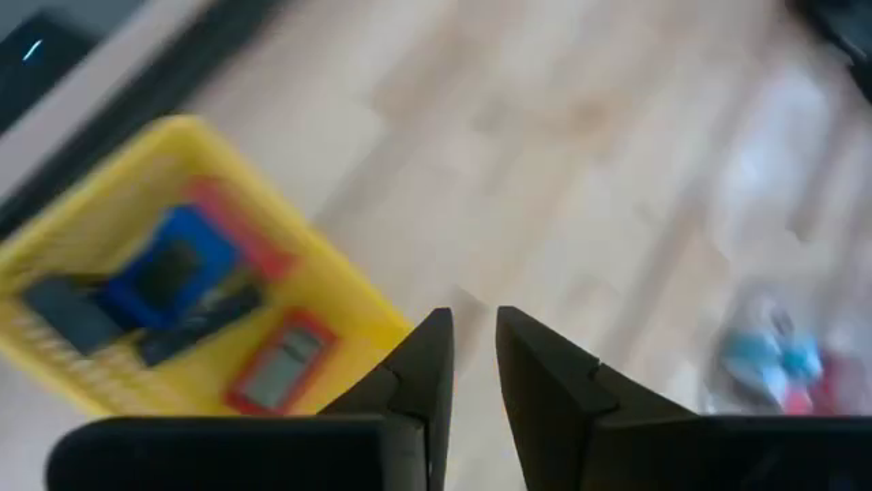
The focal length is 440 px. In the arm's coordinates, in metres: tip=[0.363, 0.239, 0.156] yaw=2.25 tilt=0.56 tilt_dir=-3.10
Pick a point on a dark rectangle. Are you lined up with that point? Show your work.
Dark rectangle: pixel (68, 317)
Spot straight below the gripper: (382, 308)
Error right in the image ≈ -0.122 m
Error up in the image ≈ -0.001 m
Image right, in the arm's axes = (cos(yaw), sin(yaw)) = (cos(2.25), sin(2.25)) = (-0.628, 0.778)
Image up, in the arm's axes = (-sin(yaw), cos(yaw)) = (-0.778, -0.628)
Move = error right * image right + error up * image up = -0.122 * (-0.628, 0.778) + (-0.001) * (-0.778, -0.628) = (0.077, -0.094) m
Target = tip + move = (0.363, 0.239) + (0.077, -0.094) = (0.440, 0.145) m
Length of the move = sqrt(0.077^2 + (-0.094)^2) = 0.122 m
Lined up (within 0.02 m)? 0.122 >= 0.02, so no
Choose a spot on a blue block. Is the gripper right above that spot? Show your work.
Blue block: pixel (172, 266)
Spot straight below the gripper: (382, 308)
Error right in the image ≈ -0.092 m
Error up in the image ≈ 0.019 m
Image right, in the arm's axes = (cos(yaw), sin(yaw)) = (cos(2.25), sin(2.25)) = (-0.628, 0.778)
Image up, in the arm's axes = (-sin(yaw), cos(yaw)) = (-0.778, -0.628)
Move = error right * image right + error up * image up = -0.092 * (-0.628, 0.778) + 0.019 * (-0.778, -0.628) = (0.043, -0.084) m
Target = tip + move = (0.363, 0.239) + (0.043, -0.084) = (0.406, 0.155) m
Length of the move = sqrt(0.043^2 + (-0.084)^2) = 0.094 m
Lined up (within 0.02 m)? 0.094 >= 0.02, so no
